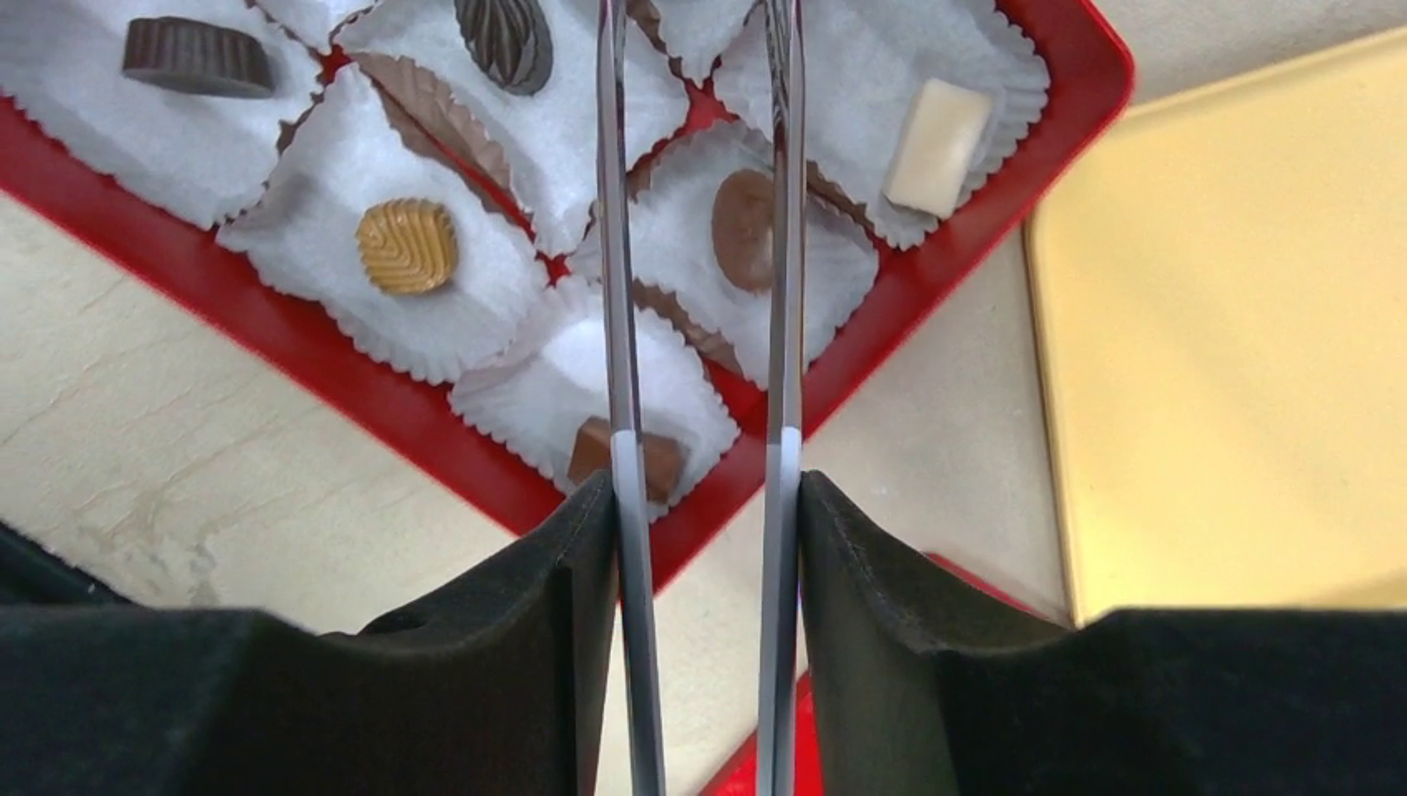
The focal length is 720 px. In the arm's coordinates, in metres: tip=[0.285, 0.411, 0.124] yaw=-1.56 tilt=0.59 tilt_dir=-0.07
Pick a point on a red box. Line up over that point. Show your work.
Red box: pixel (163, 249)
Spot straight below the gripper: (697, 372)
Offset right in the picture ~ -0.145 m
Offset up in the picture ~ 0.043 m
Picture right, in the arm's axes = (cos(yaw), sin(yaw)) = (cos(-1.56), sin(-1.56)) = (0.011, -1.000)
Picture up, in the arm's axes = (-sin(yaw), cos(yaw)) = (1.000, 0.011)
Move = offset right * picture right + offset up * picture up = -0.145 * (0.011, -1.000) + 0.043 * (1.000, 0.011) = (0.041, 0.145) m
Target = tip + move = (0.285, 0.411) + (0.041, 0.145) = (0.326, 0.556) m
Length of the move = sqrt(0.041**2 + 0.145**2) = 0.151 m
Lined up already (within 0.02 m)? 0.151 >= 0.02, so no
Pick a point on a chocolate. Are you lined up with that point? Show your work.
Chocolate: pixel (188, 57)
Spot straight below the gripper: (697, 372)
Offset right in the picture ~ -0.139 m
Offset up in the picture ~ 0.093 m
Picture right, in the arm's axes = (cos(yaw), sin(yaw)) = (cos(-1.56), sin(-1.56)) = (0.011, -1.000)
Picture up, in the arm's axes = (-sin(yaw), cos(yaw)) = (1.000, 0.011)
Move = offset right * picture right + offset up * picture up = -0.139 * (0.011, -1.000) + 0.093 * (1.000, 0.011) = (0.091, 0.140) m
Target = tip + move = (0.285, 0.411) + (0.091, 0.140) = (0.376, 0.551) m
Length of the move = sqrt(0.091**2 + 0.140**2) = 0.167 m
Lined up (within 0.02 m)? 0.167 >= 0.02, so no
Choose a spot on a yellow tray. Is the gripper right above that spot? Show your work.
Yellow tray: pixel (1218, 231)
Spot straight below the gripper: (697, 372)
Offset right in the picture ~ 0.177 m
Offset up in the picture ~ 0.044 m
Picture right, in the arm's axes = (cos(yaw), sin(yaw)) = (cos(-1.56), sin(-1.56)) = (0.011, -1.000)
Picture up, in the arm's axes = (-sin(yaw), cos(yaw)) = (1.000, 0.011)
Move = offset right * picture right + offset up * picture up = 0.177 * (0.011, -1.000) + 0.044 * (1.000, 0.011) = (0.046, -0.177) m
Target = tip + move = (0.285, 0.411) + (0.046, -0.177) = (0.331, 0.234) m
Length of the move = sqrt(0.046**2 + (-0.177)**2) = 0.183 m
Lined up (within 0.02 m)? 0.183 >= 0.02, so no
